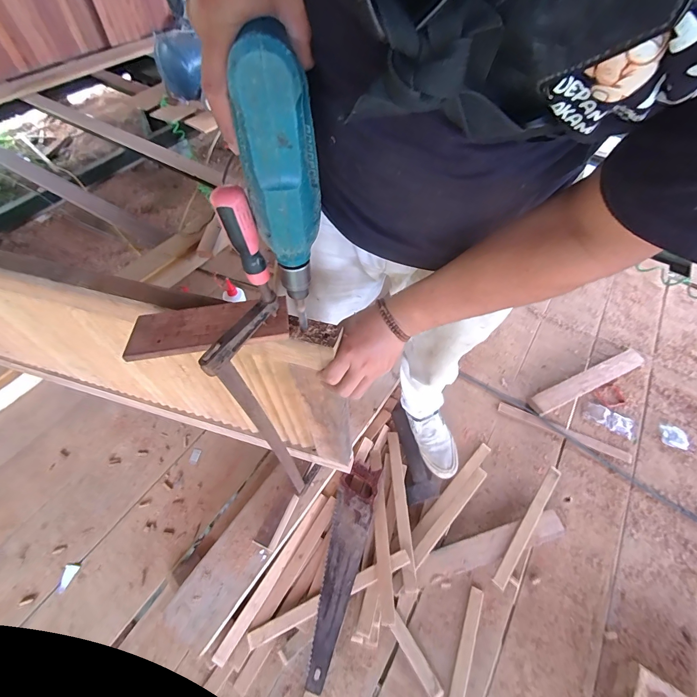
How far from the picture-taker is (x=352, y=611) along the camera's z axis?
2.582 ft

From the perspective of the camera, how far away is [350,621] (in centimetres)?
78.0

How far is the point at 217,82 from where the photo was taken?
243 mm

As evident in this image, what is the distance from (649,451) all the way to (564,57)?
1.269m

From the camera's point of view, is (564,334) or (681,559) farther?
(564,334)

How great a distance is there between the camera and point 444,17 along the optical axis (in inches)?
5.61

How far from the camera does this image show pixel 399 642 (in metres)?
0.753

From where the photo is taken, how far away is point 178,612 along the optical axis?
69.6 cm

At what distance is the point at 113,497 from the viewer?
0.914 metres

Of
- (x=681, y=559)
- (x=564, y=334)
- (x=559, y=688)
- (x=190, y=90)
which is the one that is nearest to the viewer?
(x=559, y=688)

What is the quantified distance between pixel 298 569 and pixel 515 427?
73.1 cm

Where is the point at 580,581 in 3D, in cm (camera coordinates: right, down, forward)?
(56.7, 56.9, 84.6)

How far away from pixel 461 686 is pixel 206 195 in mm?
2886

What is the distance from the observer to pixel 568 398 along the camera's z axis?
3.594 feet

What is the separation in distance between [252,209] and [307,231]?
2.01 inches

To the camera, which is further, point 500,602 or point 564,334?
point 564,334

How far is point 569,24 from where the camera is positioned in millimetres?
128

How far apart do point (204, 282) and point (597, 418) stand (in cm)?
143.5

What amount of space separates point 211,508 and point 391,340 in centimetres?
77.1

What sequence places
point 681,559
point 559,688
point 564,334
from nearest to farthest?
point 559,688, point 681,559, point 564,334

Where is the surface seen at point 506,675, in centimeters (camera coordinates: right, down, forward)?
(34.4, 71.1, 75.3)

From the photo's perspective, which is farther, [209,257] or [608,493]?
[209,257]

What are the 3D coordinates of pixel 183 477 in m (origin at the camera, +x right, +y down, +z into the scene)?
(-0.454, 0.356, 0.953)
